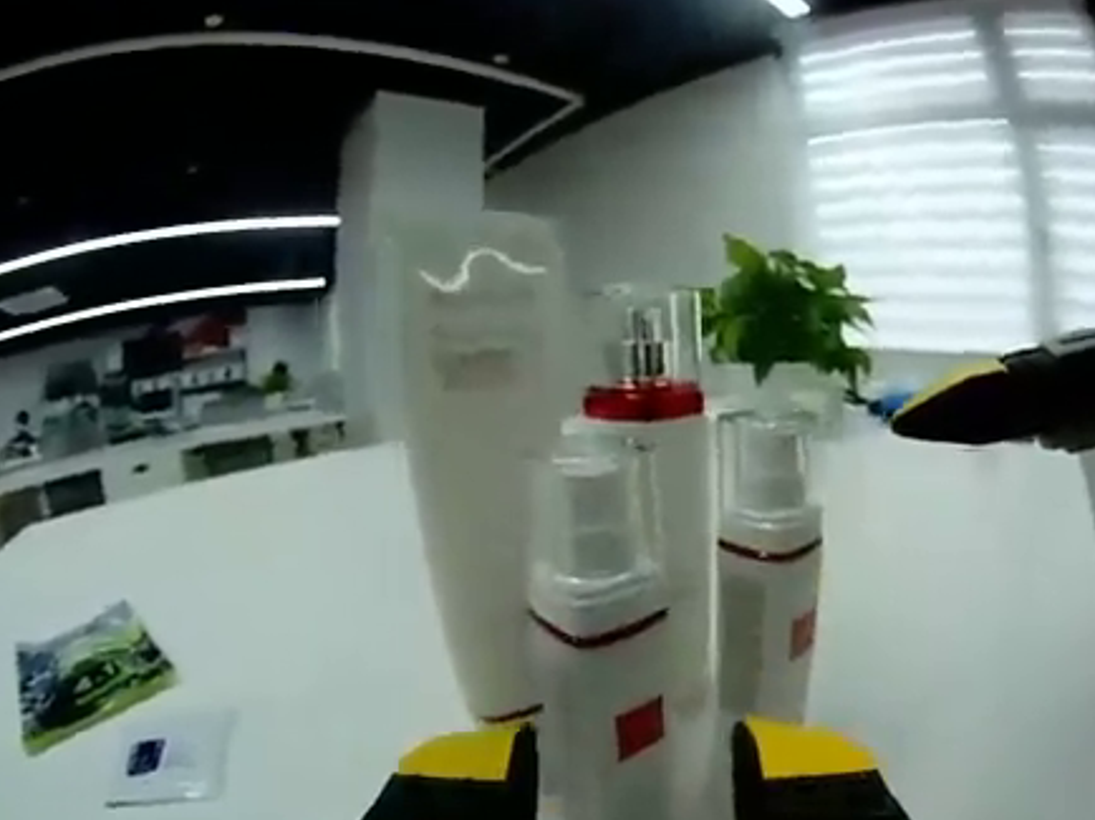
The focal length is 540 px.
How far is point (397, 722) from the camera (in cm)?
20.1
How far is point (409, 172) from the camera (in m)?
2.397
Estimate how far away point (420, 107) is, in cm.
232.8
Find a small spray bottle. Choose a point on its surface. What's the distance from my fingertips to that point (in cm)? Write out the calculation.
Where the fingertips would meet: pixel (615, 688), depth ~ 12.4 cm
Small spray bottle: pixel (770, 548), depth ~ 16.1 cm
Ahead = object depth - fingertip depth = 16.1 - 12.4 = 3.7 cm
Right of the fingertips ~ 4.7 cm
Down from the fingertips ~ -3.0 cm
Total distance = sqrt(ahead**2 + right**2 + down**2) = sqrt(3.7**2 + 4.7**2 + (-3.0)**2) = 6.7 cm
